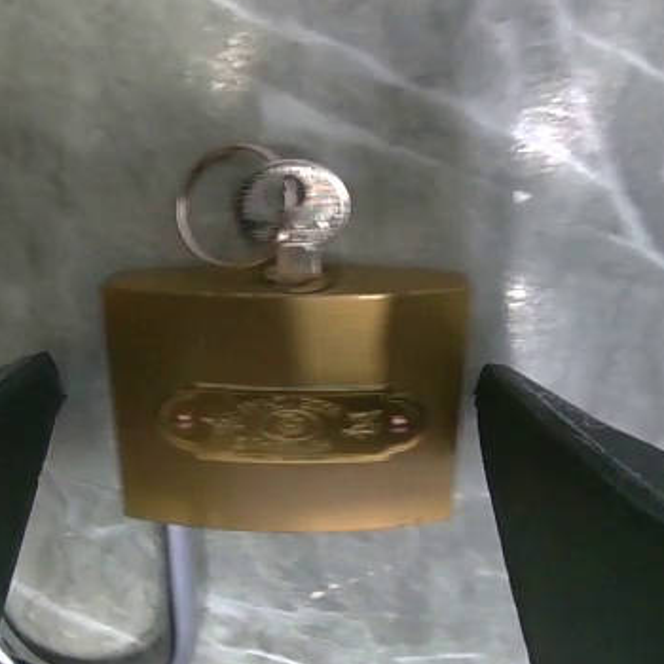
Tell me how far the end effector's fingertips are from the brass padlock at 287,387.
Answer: ~0.6 in.
